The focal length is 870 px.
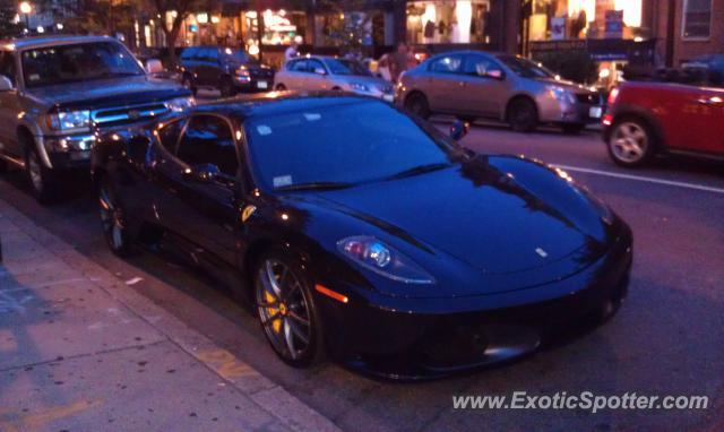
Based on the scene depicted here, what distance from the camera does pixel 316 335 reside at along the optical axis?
4.50 meters

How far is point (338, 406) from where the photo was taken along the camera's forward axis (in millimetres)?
4430

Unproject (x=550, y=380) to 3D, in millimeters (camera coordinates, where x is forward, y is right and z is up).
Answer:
(4543, 987, -862)

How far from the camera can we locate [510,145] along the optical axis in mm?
13805

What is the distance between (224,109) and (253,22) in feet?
117

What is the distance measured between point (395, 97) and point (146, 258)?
40.4ft

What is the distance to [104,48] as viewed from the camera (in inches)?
435

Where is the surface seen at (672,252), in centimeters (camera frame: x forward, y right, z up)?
(683, 244, -29)

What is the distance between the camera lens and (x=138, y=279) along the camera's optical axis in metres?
6.86

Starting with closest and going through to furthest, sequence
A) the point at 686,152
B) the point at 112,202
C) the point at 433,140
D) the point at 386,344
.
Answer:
1. the point at 386,344
2. the point at 433,140
3. the point at 112,202
4. the point at 686,152

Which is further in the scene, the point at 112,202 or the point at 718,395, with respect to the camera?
the point at 112,202

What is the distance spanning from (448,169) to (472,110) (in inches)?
456

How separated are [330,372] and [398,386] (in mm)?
460

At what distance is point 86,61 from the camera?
10797 millimetres

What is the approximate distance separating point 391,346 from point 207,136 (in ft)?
8.11

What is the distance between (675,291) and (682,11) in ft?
68.7

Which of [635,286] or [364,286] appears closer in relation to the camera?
[364,286]

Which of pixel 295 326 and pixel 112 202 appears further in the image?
pixel 112 202

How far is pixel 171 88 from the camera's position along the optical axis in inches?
392

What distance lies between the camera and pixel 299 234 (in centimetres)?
459

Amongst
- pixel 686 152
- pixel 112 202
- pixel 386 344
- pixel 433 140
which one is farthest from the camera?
pixel 686 152

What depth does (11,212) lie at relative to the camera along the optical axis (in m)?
9.57

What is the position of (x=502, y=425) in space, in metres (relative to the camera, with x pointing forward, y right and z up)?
(4.12, 0.67, -1.00)
